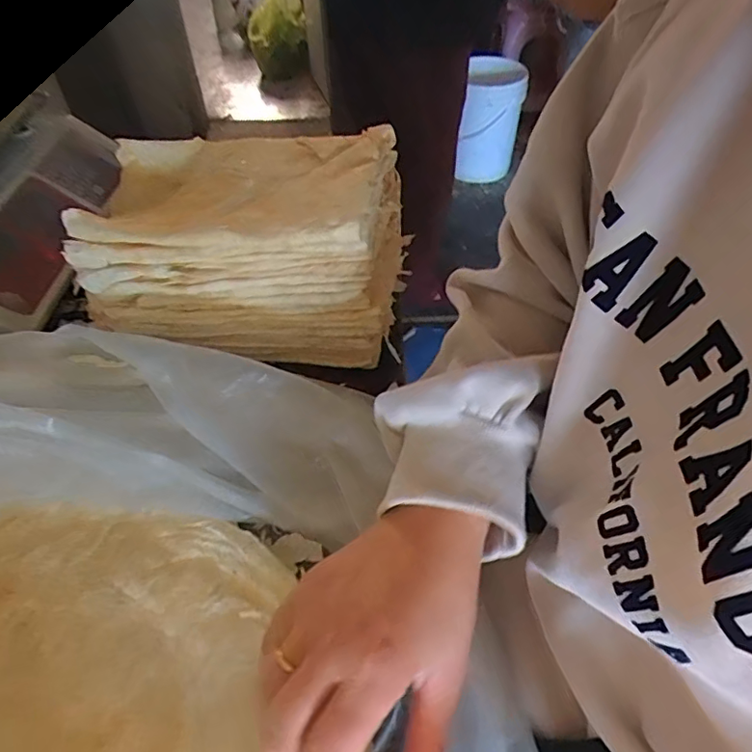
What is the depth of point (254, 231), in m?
0.447
